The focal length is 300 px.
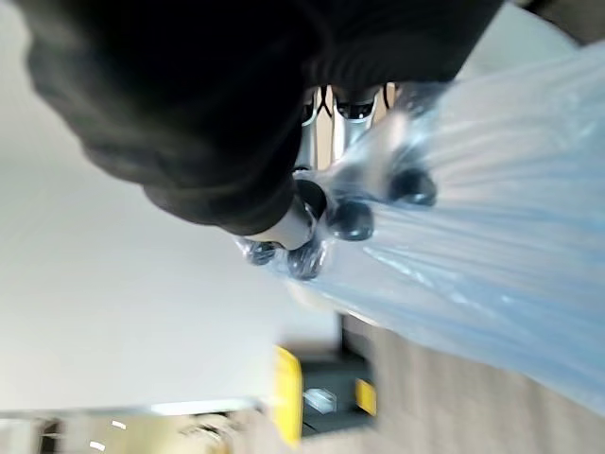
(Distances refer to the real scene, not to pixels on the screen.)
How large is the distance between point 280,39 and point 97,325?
151.9 cm

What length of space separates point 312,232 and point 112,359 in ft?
4.791

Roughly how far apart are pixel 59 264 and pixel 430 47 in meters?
1.588

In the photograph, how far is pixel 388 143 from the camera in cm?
12.9

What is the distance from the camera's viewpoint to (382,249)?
0.153 meters

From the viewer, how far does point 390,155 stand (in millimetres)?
128

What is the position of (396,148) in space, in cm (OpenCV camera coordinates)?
(4.7, -4.0, 13.1)

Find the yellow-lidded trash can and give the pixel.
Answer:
[322,403]

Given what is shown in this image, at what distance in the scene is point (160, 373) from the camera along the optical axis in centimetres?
129.9

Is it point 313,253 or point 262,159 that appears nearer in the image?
point 262,159

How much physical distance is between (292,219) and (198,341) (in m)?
1.439

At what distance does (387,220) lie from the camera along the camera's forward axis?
0.129 meters

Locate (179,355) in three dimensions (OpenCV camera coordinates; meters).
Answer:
(-0.493, 0.514, 1.345)

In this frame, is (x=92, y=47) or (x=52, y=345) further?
(x=52, y=345)

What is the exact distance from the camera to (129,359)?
1278 mm

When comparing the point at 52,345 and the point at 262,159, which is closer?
the point at 262,159

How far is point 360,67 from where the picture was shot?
0.064 meters

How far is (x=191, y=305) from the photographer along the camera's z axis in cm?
142.1
